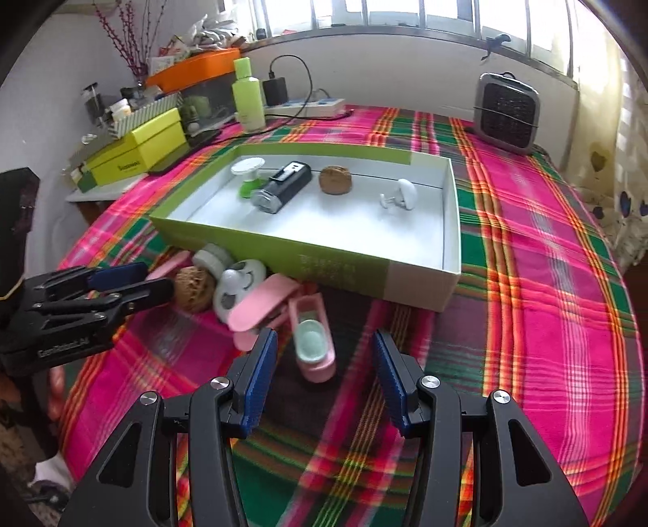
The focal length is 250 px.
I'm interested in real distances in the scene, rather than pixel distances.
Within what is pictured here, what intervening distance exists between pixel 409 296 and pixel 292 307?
0.214ft

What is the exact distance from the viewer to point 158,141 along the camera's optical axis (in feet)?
1.298

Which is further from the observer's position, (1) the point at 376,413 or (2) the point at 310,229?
(2) the point at 310,229

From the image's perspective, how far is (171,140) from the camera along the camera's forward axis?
43.0 centimetres

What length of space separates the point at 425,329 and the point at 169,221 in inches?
7.91

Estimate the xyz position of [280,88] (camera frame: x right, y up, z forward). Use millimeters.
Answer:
(-92, 407, 438)

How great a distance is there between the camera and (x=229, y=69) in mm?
472

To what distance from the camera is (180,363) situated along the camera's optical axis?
13.2cm

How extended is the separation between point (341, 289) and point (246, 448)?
110 millimetres

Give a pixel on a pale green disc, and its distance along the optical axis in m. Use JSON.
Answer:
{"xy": [314, 345], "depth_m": 0.108}

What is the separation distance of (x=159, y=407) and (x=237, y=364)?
3.6cm

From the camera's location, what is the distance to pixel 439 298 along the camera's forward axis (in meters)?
0.128

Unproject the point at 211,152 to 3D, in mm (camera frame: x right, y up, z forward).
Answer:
(-192, 209, 369)

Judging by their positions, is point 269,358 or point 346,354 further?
point 346,354

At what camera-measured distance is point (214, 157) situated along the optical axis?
13.66 inches

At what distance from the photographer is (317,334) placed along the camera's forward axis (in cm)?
11.2

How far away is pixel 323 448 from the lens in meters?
0.097

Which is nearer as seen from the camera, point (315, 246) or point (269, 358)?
point (269, 358)

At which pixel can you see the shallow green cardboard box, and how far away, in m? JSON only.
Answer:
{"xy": [324, 260], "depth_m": 0.138}
